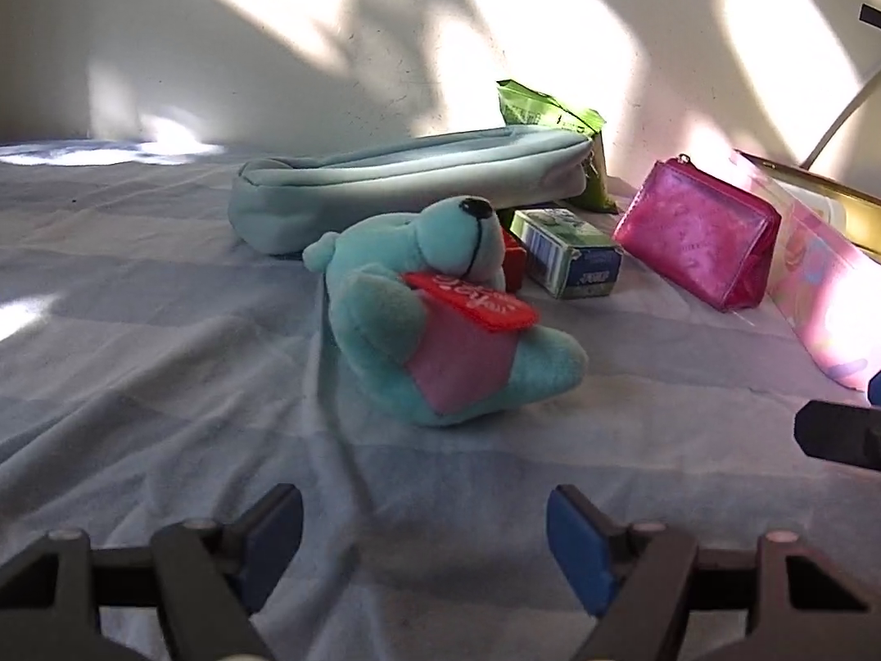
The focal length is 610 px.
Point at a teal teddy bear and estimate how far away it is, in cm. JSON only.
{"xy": [430, 358], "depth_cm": 19.7}
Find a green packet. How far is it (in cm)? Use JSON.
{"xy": [521, 106], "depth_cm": 42.1}
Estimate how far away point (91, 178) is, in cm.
40.5
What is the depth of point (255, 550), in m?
0.10
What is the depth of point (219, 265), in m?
0.31
